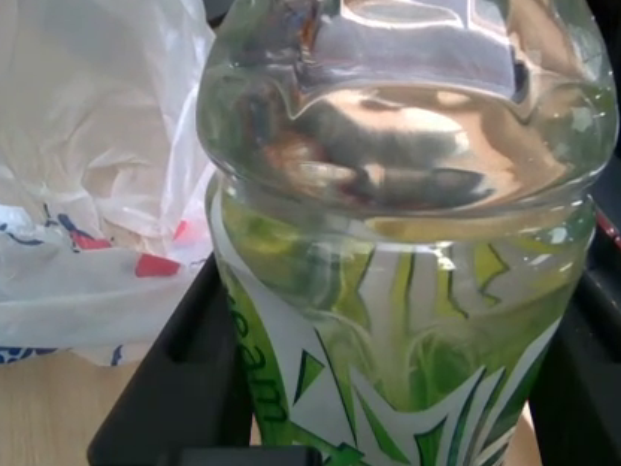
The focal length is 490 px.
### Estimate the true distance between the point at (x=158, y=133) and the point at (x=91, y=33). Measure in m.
0.068 m

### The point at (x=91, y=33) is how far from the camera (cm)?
29.9 cm

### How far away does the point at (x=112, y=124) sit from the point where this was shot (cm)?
32.6 cm

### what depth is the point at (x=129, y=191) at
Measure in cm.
32.3 cm

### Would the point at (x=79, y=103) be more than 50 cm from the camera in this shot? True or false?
false

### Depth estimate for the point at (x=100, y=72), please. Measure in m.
0.312 m

